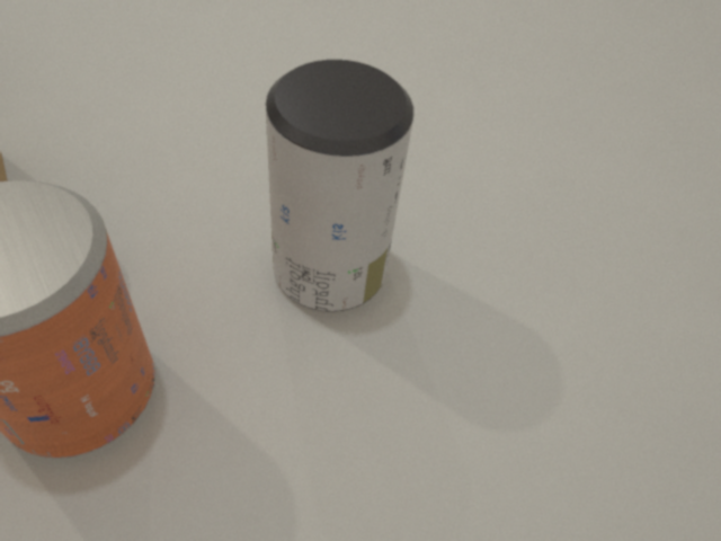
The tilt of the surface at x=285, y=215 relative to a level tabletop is 90 deg.
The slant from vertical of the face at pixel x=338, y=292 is 0 deg.
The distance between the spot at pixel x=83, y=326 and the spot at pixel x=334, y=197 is 114 mm.
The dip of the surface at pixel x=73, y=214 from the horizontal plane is 0 deg.
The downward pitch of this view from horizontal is 51 deg.
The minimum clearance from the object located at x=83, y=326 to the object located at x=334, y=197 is 78 mm.
